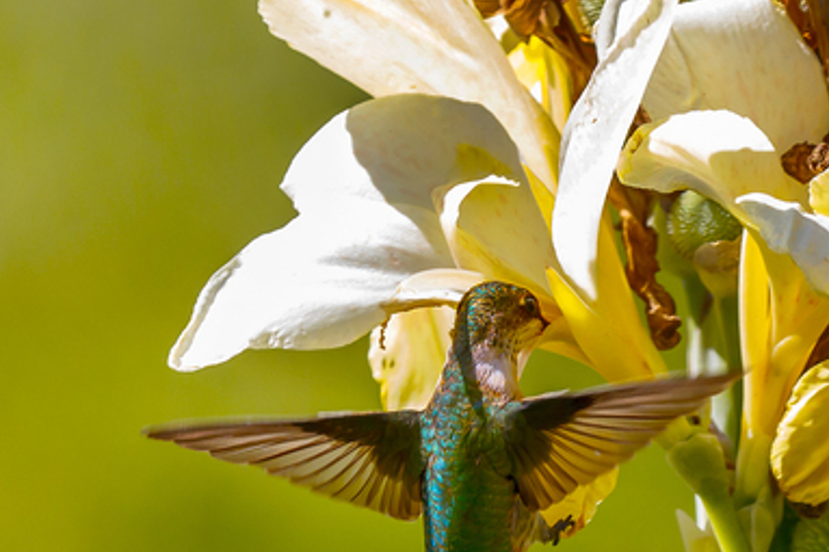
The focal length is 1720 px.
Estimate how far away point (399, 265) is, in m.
0.299
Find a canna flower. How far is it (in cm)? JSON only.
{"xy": [410, 187], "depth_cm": 30.1}
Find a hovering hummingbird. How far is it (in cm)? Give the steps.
Location: (468, 468)
Opposite edges: (152, 438), (728, 382)
Apparent span = √((728 − 152)² + (438 − 382)²) = 579 px
Physical span ≈ 10.6 cm
Distance from the camera = focal length × physical span / apparent span = 1720 × 10.6 / 579 = 31.5 cm
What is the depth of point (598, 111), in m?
0.275
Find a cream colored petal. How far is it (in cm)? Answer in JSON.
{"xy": [611, 111], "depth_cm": 27.3}
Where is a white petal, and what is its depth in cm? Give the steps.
Location: (349, 230)
Opposite edges: (180, 369), (479, 109)
Apparent span = √((479 − 180)² + (369 − 109)²) = 396 px
Physical span ≈ 6.9 cm
Distance from the camera = focal length × physical span / apparent span = 1720 × 6.9 / 396 = 30.0 cm
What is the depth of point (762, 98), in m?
0.292
